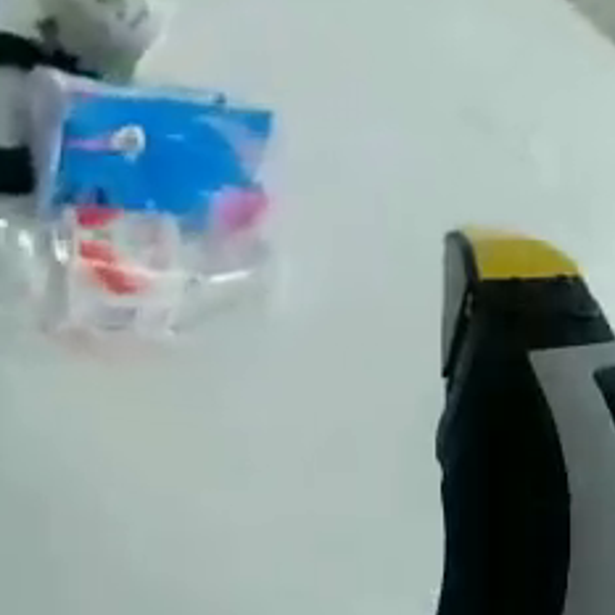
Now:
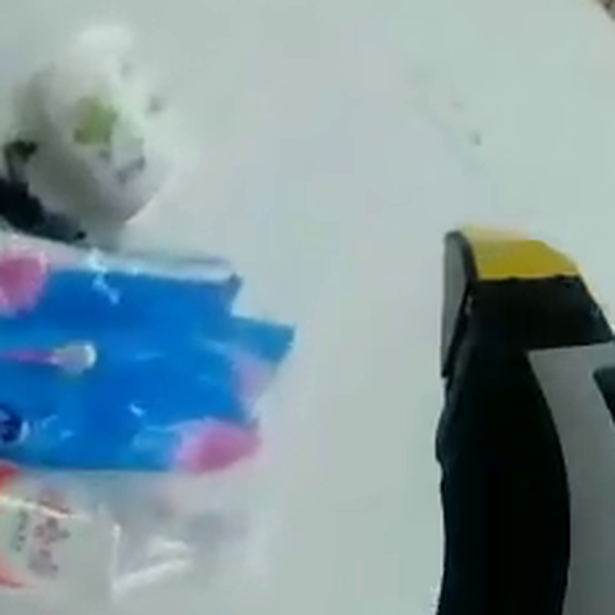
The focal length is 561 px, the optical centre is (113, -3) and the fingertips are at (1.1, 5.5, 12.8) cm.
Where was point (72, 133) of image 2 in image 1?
out of view
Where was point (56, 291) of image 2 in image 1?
[107, 109]
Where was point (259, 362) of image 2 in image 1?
[253, 138]
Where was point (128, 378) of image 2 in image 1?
[168, 160]
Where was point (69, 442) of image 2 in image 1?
[141, 201]
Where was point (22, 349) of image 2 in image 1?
[93, 143]
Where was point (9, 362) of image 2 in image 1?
[87, 152]
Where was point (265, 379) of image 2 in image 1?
[259, 151]
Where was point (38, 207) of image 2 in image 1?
[74, 58]
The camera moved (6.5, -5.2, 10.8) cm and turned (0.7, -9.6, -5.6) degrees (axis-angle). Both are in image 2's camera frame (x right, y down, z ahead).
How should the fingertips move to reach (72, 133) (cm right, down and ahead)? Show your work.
In image 1: out of view, so can't triangulate
Estimated depth ≈ 24.6 cm
Right of the camera ≈ -1.9 cm
Down from the camera ≈ 6.1 cm
Offset = (right, down, depth) − fingertips = (-1.9, 6.1, 24.6) − (1.1, 5.5, 12.8) = (-3.0, 0.6, 11.8) cm
Between the fingers? no
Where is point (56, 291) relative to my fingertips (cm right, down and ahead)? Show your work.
In image 1: (107, 109)
Lens distortion: too large to triangulate
Estimated depth ≈ 20.5 cm
Right of the camera ≈ -2.3 cm
Down from the camera ≈ 12.0 cm
Offset = (right, down, depth) − fingertips = (-2.3, 12.0, 20.5) − (1.1, 5.5, 12.8) = (-3.4, 6.5, 7.7) cm
Between the fingers? no
